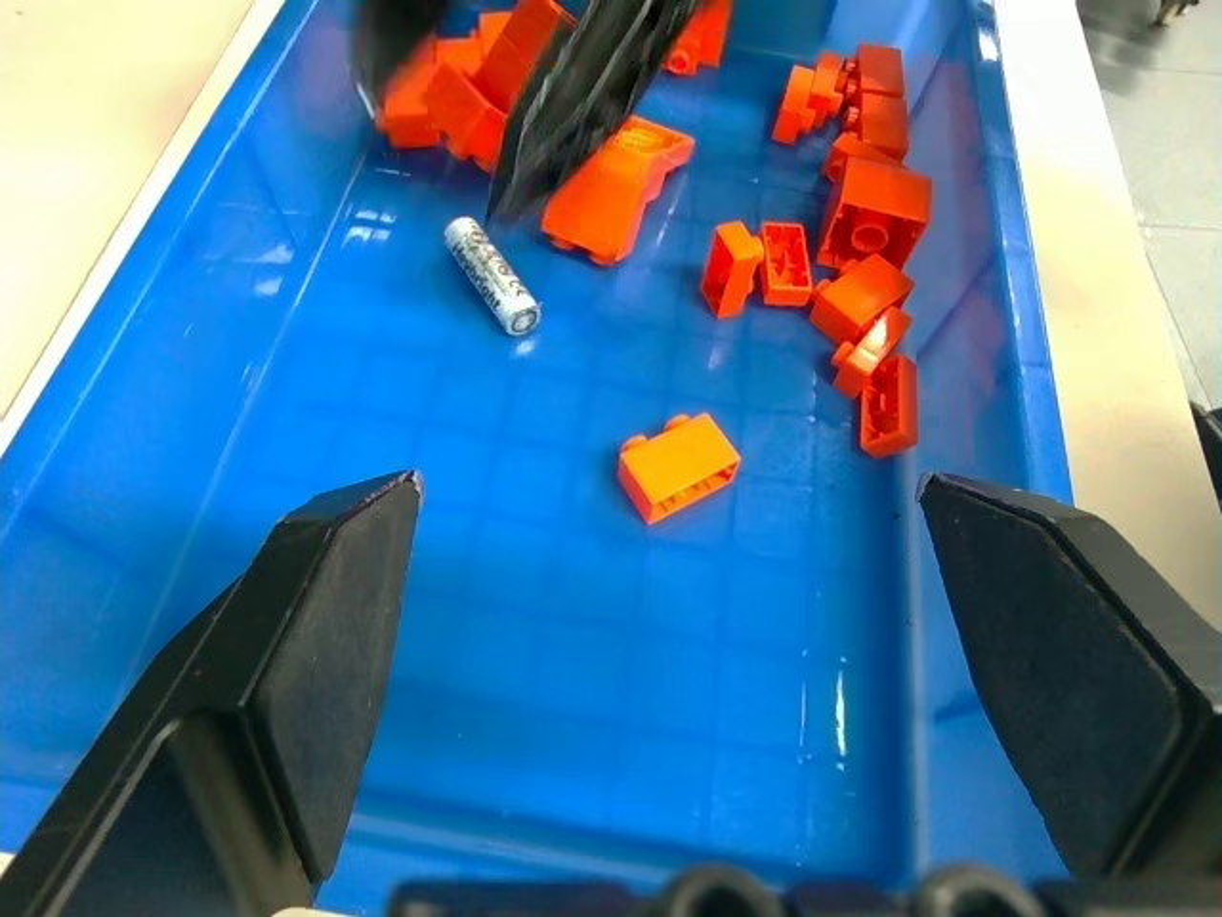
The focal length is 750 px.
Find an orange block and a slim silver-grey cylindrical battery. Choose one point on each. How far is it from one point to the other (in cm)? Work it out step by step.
Orange block: pixel (673, 469), depth ≈ 20.9 cm
Slim silver-grey cylindrical battery: pixel (468, 243), depth ≈ 24.4 cm
Difference across the image ≈ 9.7 cm
Depth difference = 24.4 - 20.9 = 3.5 cm
Total distance = √(difference across the image² + depth difference²) = √(9.7² + 3.5²) = 10.3 cm
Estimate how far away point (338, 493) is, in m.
0.088
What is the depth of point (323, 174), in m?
0.252
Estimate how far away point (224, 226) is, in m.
0.204
